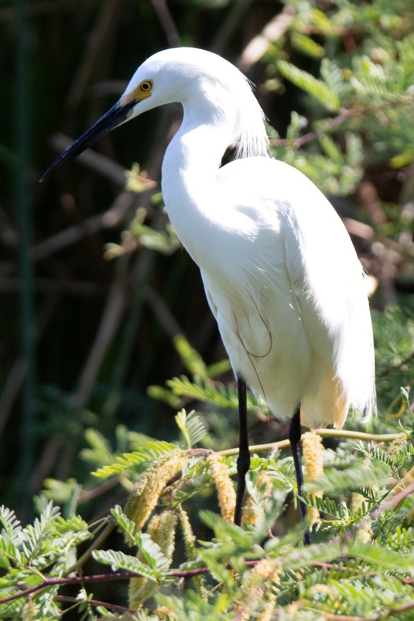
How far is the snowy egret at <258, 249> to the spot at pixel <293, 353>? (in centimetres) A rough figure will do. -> About 12 cm apart.
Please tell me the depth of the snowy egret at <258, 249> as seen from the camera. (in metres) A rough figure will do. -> Close to 0.85 m.
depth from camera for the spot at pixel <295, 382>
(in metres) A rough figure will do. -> Roughly 0.94 m.
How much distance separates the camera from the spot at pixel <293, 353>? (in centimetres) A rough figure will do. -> Roughly 91 cm.
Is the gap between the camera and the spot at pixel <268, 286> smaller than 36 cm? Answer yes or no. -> no
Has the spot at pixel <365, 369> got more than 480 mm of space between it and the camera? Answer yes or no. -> yes
